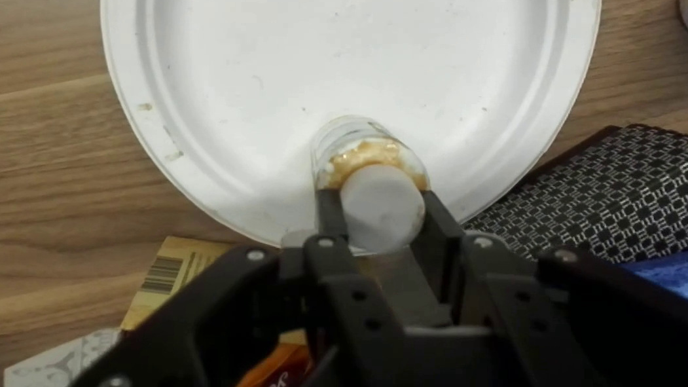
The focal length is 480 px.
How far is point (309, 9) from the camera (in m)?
0.226
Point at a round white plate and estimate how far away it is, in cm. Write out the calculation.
Pixel: (340, 36)
Edge pixels: (112, 82), (582, 82)
Span in the image = 582 − 112 = 470 px
True span ≈ 21.2 cm
Distance from the camera = focal length × true span / span in the image = 480 × 21.2 / 470 = 21.7 cm
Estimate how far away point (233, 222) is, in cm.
23.4
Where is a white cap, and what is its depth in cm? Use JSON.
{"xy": [383, 205], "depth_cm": 15.3}
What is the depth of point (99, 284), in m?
0.260
